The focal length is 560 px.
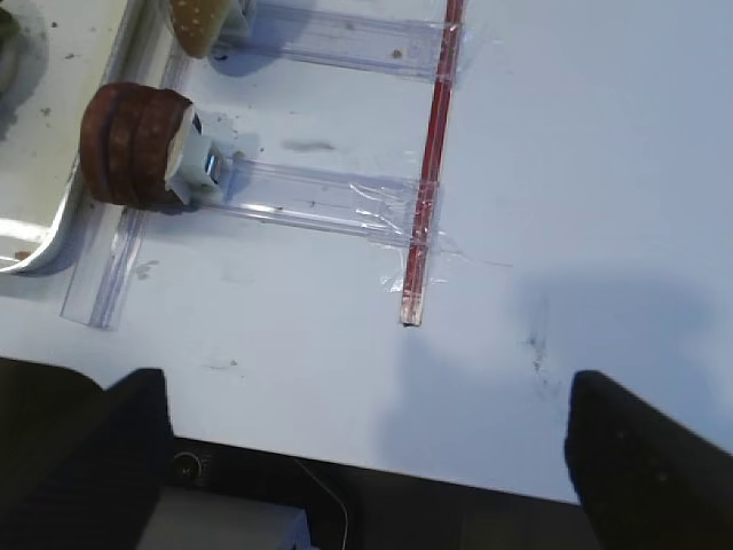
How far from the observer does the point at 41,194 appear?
0.33 metres

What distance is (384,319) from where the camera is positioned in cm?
31.2

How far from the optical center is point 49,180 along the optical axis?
33.0 cm

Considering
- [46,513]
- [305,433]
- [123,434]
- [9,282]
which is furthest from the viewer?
[9,282]

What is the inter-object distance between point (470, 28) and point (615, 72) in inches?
3.77

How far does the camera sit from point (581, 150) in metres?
0.34

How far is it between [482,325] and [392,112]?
0.14m

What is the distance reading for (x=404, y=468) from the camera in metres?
0.29

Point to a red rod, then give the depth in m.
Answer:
(430,172), 0.336 m

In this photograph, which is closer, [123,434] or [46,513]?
[46,513]

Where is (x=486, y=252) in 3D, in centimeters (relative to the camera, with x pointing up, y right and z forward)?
(0.3, 6.7, 32.3)

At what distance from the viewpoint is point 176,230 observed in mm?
325

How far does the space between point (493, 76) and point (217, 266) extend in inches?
8.13

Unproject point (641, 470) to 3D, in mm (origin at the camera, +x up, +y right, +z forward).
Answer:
(-34, 44, 91)

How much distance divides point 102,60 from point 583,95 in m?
0.30

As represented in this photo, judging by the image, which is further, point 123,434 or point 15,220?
point 15,220

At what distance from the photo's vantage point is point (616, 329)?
31.1 cm

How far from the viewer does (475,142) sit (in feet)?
1.12
